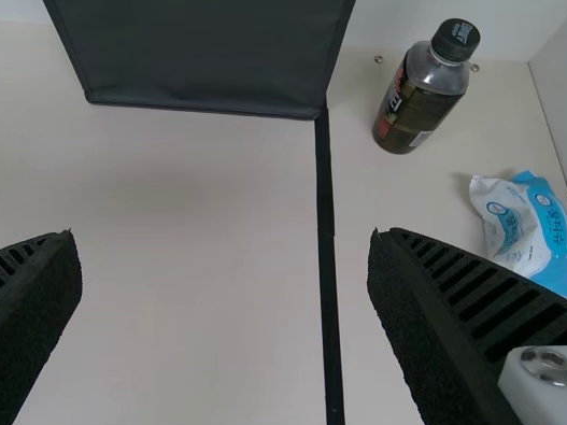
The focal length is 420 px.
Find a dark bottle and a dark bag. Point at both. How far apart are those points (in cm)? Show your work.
Dark bottle: at (431, 78), depth ≈ 41.5 cm
Dark bag: at (224, 34), depth ≈ 42.9 cm
Difference in the image plane ≈ 21.2 cm
Depth difference = 42.9 - 41.5 = 1.4 cm
Total distance = √(difference in the image plane² + depth difference²) = √(21.2² + 1.4²) = 21.2 cm
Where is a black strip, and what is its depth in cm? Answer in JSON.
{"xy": [324, 174], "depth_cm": 50.7}
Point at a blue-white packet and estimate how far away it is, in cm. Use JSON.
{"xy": [527, 230], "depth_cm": 42.5}
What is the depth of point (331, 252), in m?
0.465
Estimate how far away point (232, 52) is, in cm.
44.9
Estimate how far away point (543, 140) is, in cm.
55.5
